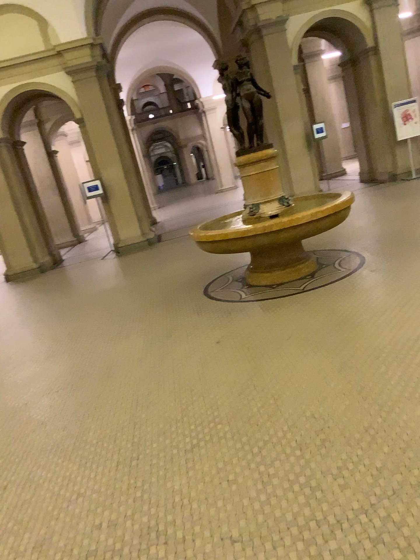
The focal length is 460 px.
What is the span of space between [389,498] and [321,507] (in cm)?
28

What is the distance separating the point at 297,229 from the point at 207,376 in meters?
2.00

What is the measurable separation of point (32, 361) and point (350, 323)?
3130 mm

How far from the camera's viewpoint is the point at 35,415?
3.55 m

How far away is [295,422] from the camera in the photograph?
2.62 metres

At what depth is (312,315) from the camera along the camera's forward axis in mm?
4160

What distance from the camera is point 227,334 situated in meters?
4.20

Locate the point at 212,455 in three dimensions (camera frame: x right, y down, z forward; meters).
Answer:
(0.02, 0.97, 2.49)

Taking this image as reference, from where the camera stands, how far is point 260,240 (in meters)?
4.70

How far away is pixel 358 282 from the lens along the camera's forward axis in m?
4.67

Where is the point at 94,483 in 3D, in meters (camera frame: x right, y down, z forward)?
(-0.62, 1.13, 2.51)

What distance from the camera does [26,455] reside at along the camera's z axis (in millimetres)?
3002

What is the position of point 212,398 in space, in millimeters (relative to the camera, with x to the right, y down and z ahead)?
(22, 837, 3127)

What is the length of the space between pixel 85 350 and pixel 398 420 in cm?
318

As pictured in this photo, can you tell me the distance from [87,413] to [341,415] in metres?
1.81

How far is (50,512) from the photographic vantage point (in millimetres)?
2389

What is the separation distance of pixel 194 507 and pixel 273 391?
3.44 ft

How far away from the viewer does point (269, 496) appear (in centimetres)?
209
